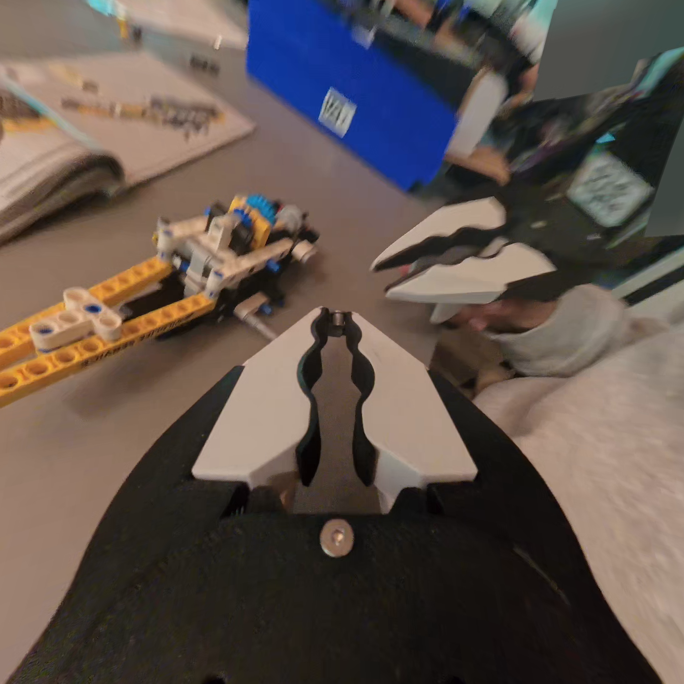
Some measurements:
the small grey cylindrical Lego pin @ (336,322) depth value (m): 0.141
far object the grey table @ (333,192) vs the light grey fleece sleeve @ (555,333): grey table
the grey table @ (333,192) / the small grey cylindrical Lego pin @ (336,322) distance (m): 0.246
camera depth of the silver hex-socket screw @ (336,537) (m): 0.052
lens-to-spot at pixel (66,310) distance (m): 0.106
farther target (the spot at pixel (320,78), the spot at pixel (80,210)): spot at pixel (320,78)
